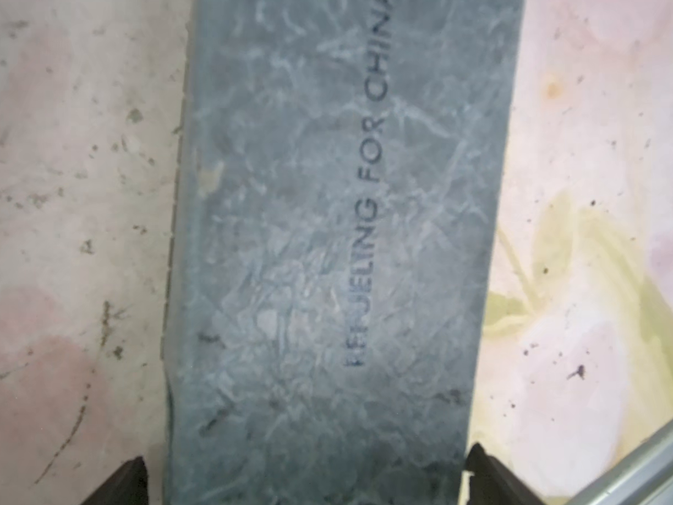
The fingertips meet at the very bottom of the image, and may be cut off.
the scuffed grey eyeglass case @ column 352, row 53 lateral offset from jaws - right 0.3 in
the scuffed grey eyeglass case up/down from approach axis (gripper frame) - up 3.6 in
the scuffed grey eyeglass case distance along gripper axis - 0.5 in
